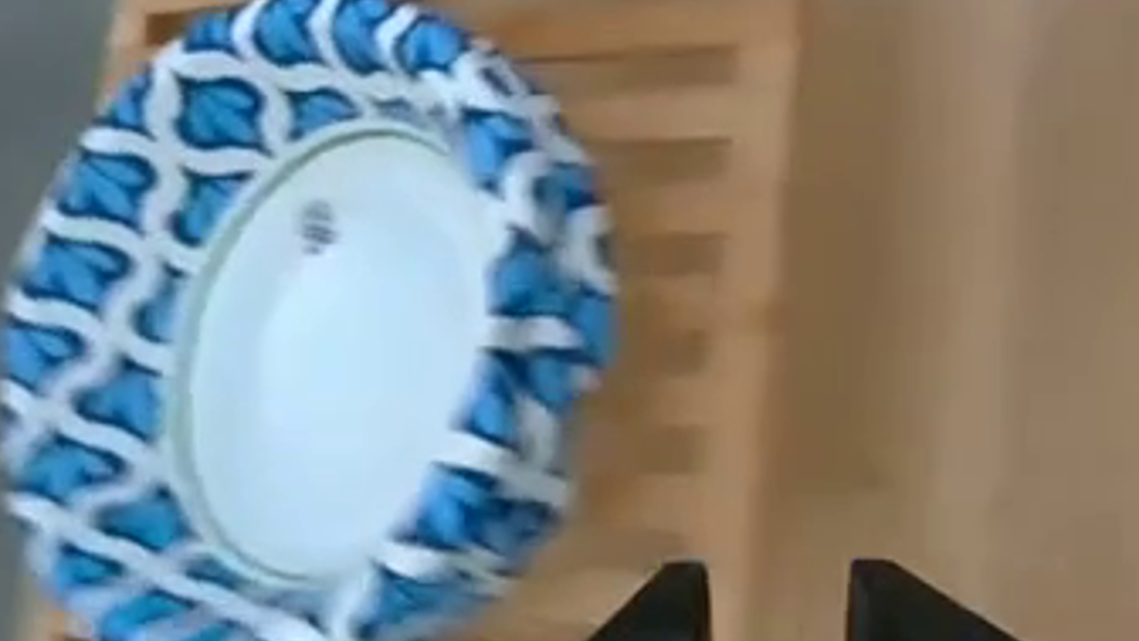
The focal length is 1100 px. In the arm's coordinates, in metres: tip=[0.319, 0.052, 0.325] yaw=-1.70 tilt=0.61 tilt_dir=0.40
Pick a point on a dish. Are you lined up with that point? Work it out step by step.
Dish: pixel (296, 337)
Where the gripper would land if lowered straight down: (1023, 602)
Error right in the picture ≈ -0.203 m
Error up in the picture ≈ 0.082 m
Picture right, in the arm's axes = (cos(yaw), sin(yaw)) = (cos(-1.70), sin(-1.70)) = (-0.129, -0.992)
Picture up, in the arm's axes = (-sin(yaw), cos(yaw)) = (0.992, -0.129)
Move = error right * picture right + error up * picture up = -0.203 * (-0.129, -0.992) + 0.082 * (0.992, -0.129) = (0.108, 0.191) m
Goal = tip + move = (0.319, 0.052) + (0.108, 0.191) = (0.427, 0.243) m
Length of the move = sqrt(0.108^2 + 0.191^2) = 0.219 m
Lined up (within 0.02 m)? 0.219 >= 0.02, so no
